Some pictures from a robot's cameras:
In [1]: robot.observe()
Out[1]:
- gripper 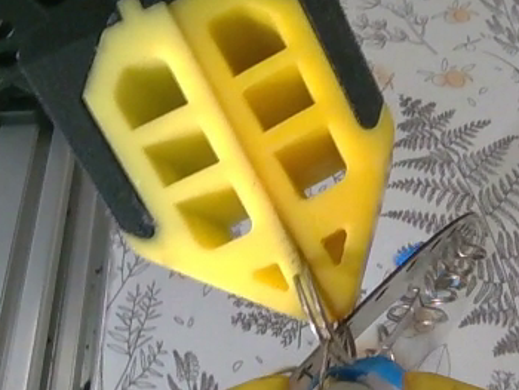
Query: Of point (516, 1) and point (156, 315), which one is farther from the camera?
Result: Point (516, 1).
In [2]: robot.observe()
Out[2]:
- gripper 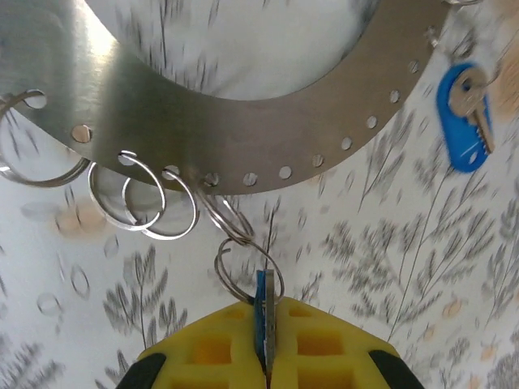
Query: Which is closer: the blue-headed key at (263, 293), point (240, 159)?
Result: The blue-headed key at (263, 293).
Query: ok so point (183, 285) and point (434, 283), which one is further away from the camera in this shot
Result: Point (434, 283).
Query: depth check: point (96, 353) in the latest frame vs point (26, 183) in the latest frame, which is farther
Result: Point (96, 353) in the latest frame.
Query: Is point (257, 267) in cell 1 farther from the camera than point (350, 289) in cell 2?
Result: No.
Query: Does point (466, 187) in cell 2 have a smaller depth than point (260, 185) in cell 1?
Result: No.
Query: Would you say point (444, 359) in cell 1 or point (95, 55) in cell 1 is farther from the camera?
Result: Point (444, 359) in cell 1.
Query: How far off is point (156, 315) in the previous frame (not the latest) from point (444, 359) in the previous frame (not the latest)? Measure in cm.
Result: 13.2 cm.
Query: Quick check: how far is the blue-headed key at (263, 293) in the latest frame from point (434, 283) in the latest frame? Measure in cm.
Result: 12.4 cm.
